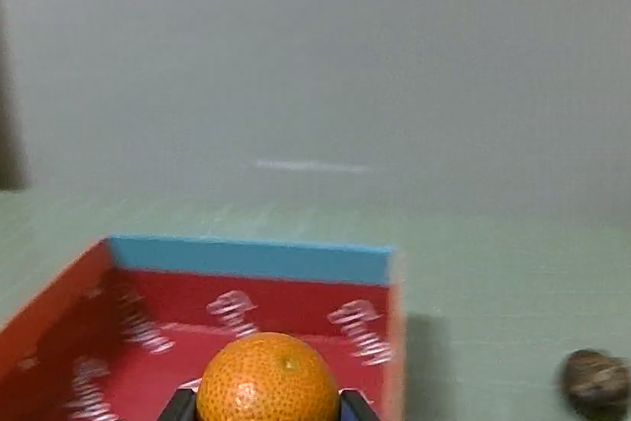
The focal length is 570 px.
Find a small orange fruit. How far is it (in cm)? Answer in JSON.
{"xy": [267, 394], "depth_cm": 12.3}
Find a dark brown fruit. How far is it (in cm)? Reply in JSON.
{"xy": [597, 380], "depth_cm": 22.3}
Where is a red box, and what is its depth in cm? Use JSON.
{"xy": [131, 322], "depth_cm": 32.2}
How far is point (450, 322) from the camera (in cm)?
31.7
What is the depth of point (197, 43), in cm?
51.3
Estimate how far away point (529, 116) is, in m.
0.44
